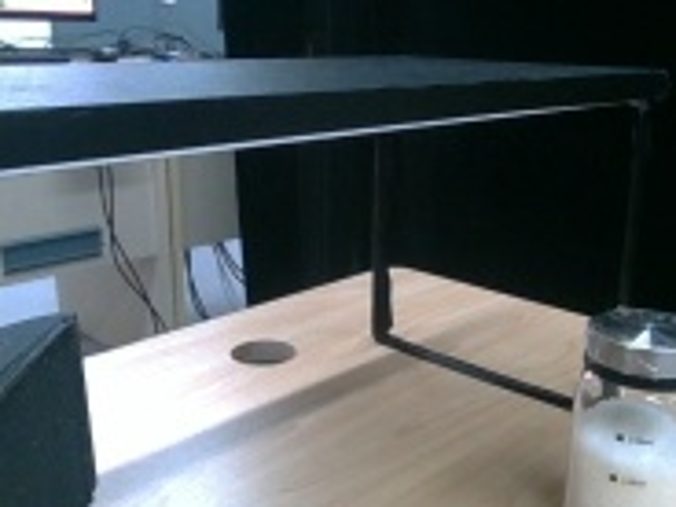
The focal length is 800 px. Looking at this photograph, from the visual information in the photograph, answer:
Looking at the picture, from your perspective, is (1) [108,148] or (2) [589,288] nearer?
(1) [108,148]

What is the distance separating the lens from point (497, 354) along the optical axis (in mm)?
794

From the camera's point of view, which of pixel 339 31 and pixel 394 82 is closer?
pixel 394 82

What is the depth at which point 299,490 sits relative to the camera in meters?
0.546

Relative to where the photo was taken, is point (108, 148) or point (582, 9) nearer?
point (108, 148)

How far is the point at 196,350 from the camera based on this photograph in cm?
79.7

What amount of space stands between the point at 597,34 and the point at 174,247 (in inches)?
43.68

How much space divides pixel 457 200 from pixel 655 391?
126.7 centimetres

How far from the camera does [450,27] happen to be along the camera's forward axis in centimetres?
167.8

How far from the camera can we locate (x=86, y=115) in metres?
0.261

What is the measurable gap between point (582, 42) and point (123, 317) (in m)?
1.347

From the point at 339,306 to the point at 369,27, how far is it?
3.355ft

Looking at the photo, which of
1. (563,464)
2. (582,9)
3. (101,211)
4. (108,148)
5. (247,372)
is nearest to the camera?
(108,148)

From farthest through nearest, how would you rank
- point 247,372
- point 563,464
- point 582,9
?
1. point 582,9
2. point 247,372
3. point 563,464

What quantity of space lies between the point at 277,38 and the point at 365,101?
1.465m

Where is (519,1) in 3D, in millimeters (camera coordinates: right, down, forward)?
(352, -484, 1552)

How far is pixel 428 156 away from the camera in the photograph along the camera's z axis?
175.6cm

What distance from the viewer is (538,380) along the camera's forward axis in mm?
732

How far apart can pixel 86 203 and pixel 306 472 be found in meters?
1.455

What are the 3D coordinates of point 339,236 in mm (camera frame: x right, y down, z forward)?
(6, -36, 1819)

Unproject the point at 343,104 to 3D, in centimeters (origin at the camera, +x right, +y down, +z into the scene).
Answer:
(0.3, -6.4, 35.0)

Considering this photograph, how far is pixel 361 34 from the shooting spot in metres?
1.782

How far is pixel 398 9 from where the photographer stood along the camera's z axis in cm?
176.8
